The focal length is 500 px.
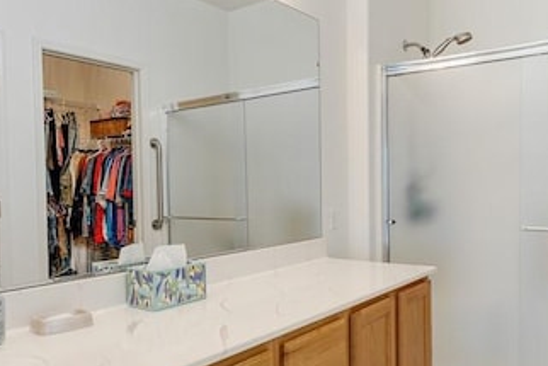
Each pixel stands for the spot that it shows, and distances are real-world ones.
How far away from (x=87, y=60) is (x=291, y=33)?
1.09 meters

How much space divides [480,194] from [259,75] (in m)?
1.28

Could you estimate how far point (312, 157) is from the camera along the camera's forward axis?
238 centimetres

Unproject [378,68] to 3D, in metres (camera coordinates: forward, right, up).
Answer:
(2.69, 0.55, 0.60)

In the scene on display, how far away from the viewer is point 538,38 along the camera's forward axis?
3003 millimetres

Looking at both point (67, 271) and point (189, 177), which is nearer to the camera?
point (67, 271)

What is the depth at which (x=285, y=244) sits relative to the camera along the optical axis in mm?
2216

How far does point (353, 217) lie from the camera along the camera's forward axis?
269 centimetres

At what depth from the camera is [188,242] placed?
69.1 inches

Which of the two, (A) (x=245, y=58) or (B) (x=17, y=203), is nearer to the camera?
(B) (x=17, y=203)

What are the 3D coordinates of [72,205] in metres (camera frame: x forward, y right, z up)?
(1.38, -0.57, -0.06)

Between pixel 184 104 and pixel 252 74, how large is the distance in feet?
1.38

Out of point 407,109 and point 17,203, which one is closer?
point 17,203

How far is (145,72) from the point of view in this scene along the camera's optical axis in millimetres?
1617

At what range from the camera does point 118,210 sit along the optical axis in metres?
1.52

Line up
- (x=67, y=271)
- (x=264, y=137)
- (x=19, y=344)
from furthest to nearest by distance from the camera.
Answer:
(x=264, y=137) > (x=67, y=271) > (x=19, y=344)

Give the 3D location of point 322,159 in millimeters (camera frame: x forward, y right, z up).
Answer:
(2441, 230, 115)

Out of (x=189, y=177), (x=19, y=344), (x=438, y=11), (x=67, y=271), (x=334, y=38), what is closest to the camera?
(x=19, y=344)

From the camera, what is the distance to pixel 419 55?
313 cm

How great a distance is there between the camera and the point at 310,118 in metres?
2.38

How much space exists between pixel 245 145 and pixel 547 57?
146 cm

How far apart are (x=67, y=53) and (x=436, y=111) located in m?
1.90

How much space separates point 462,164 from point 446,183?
120 mm
